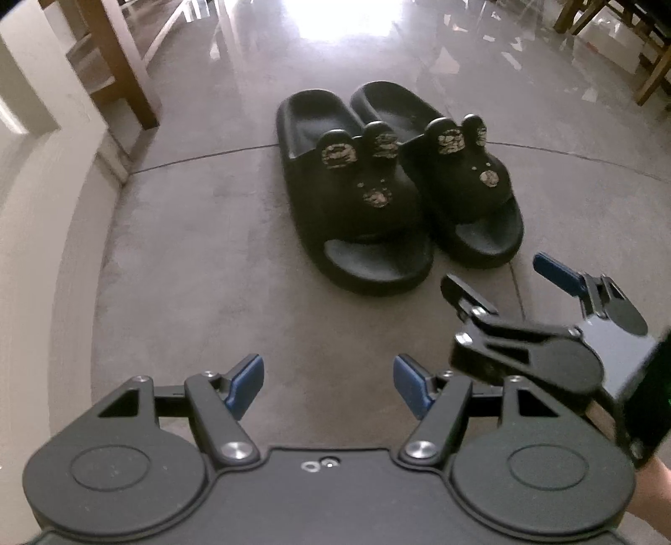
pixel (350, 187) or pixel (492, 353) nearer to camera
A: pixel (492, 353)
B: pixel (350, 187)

A

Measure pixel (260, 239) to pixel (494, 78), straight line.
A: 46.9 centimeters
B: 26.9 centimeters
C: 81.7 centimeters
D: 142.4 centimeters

A

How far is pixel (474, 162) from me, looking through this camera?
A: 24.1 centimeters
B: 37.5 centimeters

A

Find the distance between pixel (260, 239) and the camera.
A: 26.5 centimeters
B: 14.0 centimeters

A

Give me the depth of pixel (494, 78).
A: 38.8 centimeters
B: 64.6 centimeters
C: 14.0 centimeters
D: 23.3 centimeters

A

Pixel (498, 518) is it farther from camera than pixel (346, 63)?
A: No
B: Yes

A

